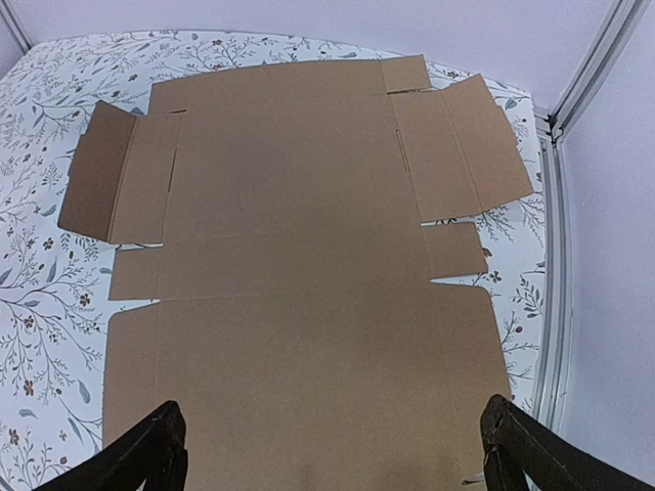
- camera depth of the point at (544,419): 25 cm
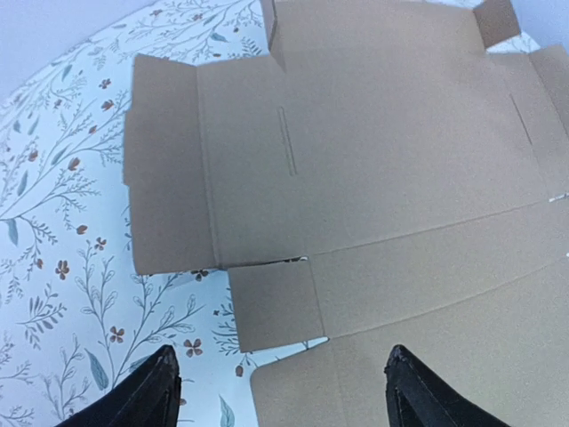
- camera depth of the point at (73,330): 19 cm
